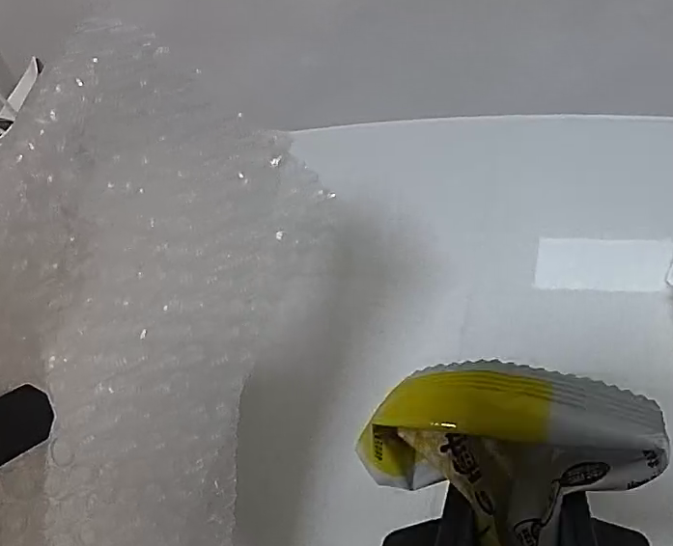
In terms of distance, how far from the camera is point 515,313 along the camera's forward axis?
39.7cm

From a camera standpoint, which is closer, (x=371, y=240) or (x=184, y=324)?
(x=184, y=324)

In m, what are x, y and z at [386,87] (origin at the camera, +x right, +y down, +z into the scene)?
(0.041, -0.178, 0.554)

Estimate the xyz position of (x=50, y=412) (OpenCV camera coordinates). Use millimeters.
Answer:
(-101, 43, 184)

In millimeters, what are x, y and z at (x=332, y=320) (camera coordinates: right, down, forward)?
(-3, 35, 450)

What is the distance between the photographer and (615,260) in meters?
0.395

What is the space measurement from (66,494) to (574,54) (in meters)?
0.479

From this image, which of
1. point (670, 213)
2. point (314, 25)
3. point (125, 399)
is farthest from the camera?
point (314, 25)

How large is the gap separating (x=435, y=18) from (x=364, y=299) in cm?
24.7

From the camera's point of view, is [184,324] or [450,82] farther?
[450,82]

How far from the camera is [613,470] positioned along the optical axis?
0.312ft

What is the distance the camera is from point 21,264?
18.9 centimetres

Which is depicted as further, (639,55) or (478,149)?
(478,149)

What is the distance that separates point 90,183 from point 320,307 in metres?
0.277

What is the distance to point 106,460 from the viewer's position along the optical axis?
0.198m

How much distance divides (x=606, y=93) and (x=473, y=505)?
48.0 centimetres

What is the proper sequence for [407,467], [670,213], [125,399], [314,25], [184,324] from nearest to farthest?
1. [407,467]
2. [125,399]
3. [184,324]
4. [670,213]
5. [314,25]

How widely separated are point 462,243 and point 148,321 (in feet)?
0.959

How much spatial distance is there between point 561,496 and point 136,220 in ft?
0.589

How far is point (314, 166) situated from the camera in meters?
0.584

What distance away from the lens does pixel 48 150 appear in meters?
0.198

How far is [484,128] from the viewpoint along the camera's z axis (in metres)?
0.535

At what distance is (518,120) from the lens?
52.9 centimetres
